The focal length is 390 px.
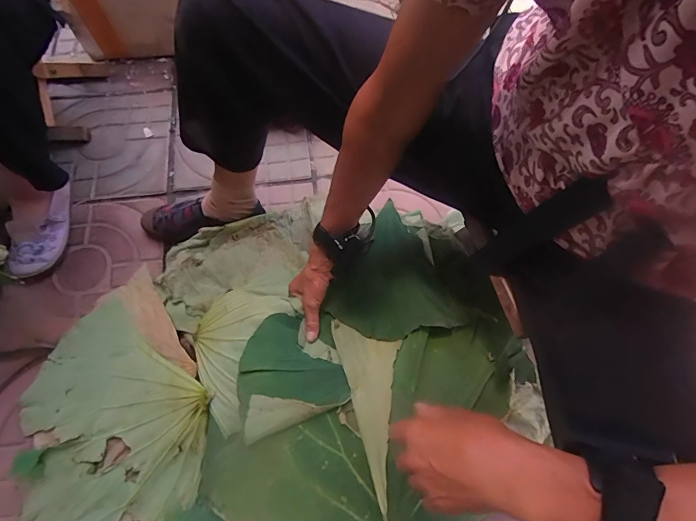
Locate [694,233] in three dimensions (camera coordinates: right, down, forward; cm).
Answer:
(23.1, -1.8, 26.1)

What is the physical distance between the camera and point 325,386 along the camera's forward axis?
1.825 feet

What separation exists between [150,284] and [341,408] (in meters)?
0.441

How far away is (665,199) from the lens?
24.2 cm

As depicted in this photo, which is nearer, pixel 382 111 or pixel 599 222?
pixel 599 222

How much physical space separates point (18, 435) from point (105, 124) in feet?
2.099

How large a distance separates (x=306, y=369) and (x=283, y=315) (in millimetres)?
88

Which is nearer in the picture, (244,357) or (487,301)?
(244,357)

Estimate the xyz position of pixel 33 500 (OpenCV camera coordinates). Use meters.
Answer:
(-0.464, 0.354, 0.577)

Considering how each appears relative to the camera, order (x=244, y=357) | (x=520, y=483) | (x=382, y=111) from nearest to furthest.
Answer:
(x=520, y=483) < (x=382, y=111) < (x=244, y=357)

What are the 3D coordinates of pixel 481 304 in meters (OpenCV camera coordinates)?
(0.210, 0.069, 0.615)

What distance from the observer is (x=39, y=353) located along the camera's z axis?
678 mm

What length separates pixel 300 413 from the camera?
0.532 meters

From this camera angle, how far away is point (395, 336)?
2.000 feet

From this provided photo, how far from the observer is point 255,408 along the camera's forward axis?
52.4 centimetres

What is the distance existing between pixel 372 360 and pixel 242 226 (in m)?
0.355

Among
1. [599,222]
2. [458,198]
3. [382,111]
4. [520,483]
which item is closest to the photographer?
[520,483]

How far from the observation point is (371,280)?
0.653 meters

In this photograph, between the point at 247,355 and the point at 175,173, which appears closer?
the point at 247,355

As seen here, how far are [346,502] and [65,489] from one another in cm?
43.3

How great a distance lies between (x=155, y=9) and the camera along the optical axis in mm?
880

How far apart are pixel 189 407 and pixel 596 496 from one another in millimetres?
555

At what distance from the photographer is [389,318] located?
62.4 centimetres
